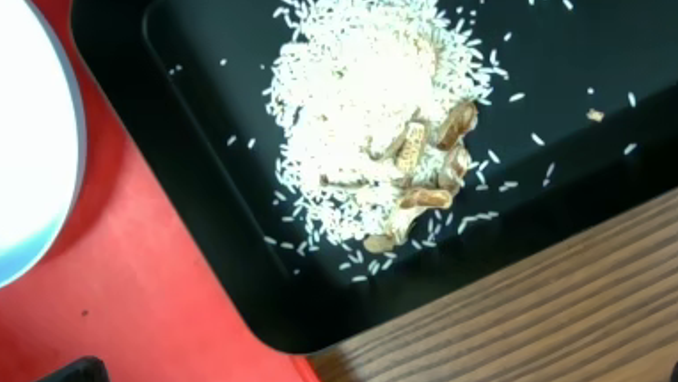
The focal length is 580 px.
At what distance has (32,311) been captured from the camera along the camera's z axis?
1.093 ft

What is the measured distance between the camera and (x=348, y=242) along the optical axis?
0.28 metres

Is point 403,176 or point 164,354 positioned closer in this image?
point 403,176

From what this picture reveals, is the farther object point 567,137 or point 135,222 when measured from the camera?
point 135,222

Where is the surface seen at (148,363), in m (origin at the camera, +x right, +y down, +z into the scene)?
(-0.103, 0.094, 0.326)

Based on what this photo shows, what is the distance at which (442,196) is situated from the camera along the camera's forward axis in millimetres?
262

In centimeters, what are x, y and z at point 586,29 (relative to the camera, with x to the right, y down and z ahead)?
(10.7, -6.9, 23.7)

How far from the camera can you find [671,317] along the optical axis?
0.26 m

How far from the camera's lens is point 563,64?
243 millimetres

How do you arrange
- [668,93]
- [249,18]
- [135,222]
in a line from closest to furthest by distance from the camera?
[668,93] → [249,18] → [135,222]

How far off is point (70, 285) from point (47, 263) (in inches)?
0.66

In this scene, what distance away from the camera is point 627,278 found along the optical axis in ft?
0.86

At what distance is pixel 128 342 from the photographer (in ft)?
1.07

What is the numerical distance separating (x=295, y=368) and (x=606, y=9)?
230 mm

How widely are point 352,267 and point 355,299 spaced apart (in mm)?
16

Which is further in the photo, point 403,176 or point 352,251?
point 352,251

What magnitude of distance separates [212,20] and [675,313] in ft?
0.85

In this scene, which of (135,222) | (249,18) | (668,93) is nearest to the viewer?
(668,93)

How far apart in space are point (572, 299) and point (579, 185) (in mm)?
58

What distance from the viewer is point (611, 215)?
22.0cm

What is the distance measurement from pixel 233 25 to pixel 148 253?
12.6 cm

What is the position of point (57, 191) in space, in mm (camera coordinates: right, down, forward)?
(-140, 0, 301)

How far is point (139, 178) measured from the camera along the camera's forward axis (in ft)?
0.98
